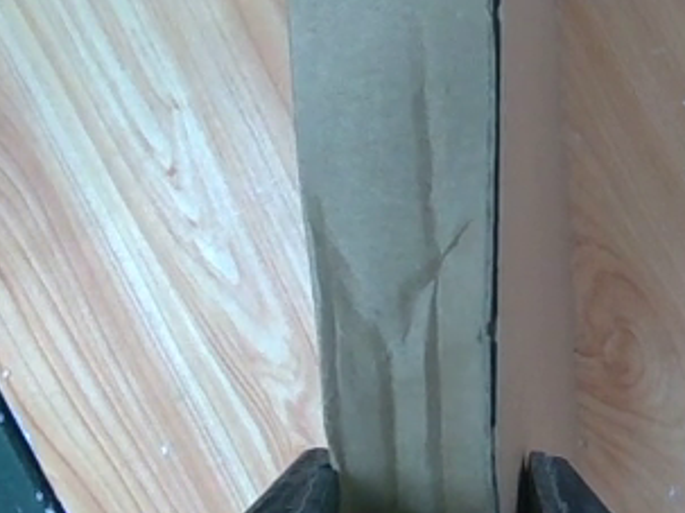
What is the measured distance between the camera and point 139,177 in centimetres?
28.0

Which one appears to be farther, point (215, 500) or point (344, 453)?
point (215, 500)

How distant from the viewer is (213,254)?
27.5cm

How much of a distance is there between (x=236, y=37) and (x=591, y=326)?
12.2cm

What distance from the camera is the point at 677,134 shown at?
0.240 m

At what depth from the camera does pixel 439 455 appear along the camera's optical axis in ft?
0.404

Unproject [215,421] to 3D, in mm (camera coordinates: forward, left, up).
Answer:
(276, 35, -47)

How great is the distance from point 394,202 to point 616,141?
0.138 meters

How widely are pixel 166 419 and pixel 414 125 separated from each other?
0.181 metres

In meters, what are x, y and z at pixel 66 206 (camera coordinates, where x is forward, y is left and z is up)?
(0.287, 0.078, 0.013)

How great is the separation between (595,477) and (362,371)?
0.474ft

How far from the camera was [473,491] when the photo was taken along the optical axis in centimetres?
12.1

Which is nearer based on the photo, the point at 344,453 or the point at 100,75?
the point at 344,453

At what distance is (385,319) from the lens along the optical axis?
12.5 cm

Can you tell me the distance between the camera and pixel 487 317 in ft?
0.397

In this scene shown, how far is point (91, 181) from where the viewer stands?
0.932ft

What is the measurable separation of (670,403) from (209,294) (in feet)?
0.422

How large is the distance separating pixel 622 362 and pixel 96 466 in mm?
154

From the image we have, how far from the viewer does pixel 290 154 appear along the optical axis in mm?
268

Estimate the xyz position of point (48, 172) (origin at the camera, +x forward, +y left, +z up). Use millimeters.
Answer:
(288, 83, 23)
